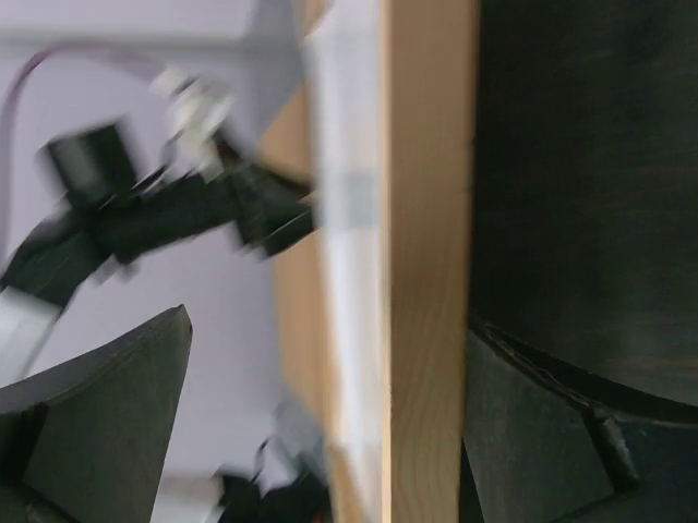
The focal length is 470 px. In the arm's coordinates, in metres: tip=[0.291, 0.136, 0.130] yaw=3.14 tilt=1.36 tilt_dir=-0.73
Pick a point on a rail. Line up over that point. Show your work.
Rail: pixel (426, 272)
Where the gripper would land: (602, 291)
Gap right in the image ~ 0.040 m (as if seen from straight overhead; perspective puts the point's pixel left of the landing spot)
Gap up in the image ~ 0.020 m
Image right, in the arm's axes = (cos(yaw), sin(yaw)) = (cos(3.14), sin(3.14)) = (-1.000, 0.002)
Image up, in the arm's axes = (-sin(yaw), cos(yaw)) = (-0.002, -1.000)
Move = gap right * image right + gap up * image up = 0.040 * (-1.000, 0.002) + 0.020 * (-0.002, -1.000) = (-0.040, -0.020) m
Target = tip + move = (0.291, 0.136) + (-0.040, -0.020) = (0.251, 0.116) m
Length of the move = sqrt((-0.040)**2 + (-0.020)**2) = 0.045 m
Lined up already (within 0.02 m)? 0.045 >= 0.02, so no
